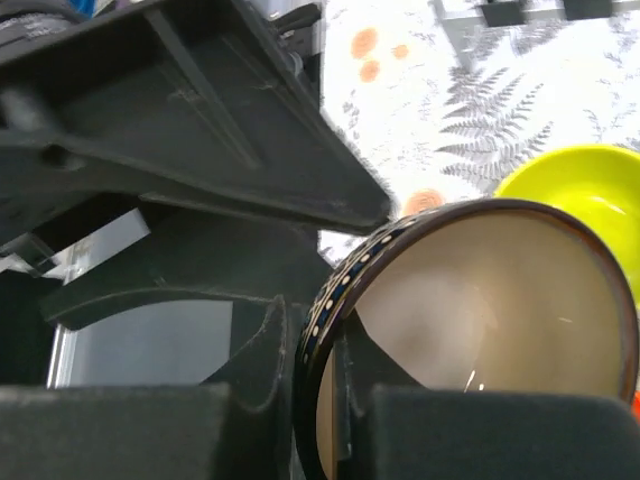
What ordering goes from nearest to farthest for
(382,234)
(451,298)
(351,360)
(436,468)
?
(436,468), (351,360), (382,234), (451,298)

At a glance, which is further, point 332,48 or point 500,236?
point 332,48

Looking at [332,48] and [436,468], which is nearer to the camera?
[436,468]

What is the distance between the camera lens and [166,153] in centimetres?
10.6

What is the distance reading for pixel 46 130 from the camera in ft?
0.32

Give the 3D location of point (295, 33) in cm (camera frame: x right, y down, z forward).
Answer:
(-3.0, -25.3, 54.4)

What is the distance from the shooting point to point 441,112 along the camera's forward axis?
0.40m

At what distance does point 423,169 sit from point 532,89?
108 millimetres

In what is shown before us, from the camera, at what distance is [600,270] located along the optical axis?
0.13 m

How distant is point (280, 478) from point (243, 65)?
102mm

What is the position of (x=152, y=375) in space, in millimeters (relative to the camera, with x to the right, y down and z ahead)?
(-219, 177, 571)

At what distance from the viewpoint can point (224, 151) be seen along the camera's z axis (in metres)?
0.11

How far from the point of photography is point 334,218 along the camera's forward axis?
0.11 metres

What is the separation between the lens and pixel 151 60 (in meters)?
0.12

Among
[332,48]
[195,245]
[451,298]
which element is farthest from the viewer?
[332,48]

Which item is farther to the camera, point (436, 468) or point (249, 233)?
point (249, 233)

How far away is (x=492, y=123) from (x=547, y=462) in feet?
1.25

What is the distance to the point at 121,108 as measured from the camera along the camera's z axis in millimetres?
110

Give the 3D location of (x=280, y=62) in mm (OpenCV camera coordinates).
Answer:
(-11, -48, 120)

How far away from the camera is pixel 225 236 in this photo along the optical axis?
188 millimetres

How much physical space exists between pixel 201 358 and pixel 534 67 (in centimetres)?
45.4

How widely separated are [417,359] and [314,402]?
5.4 cm
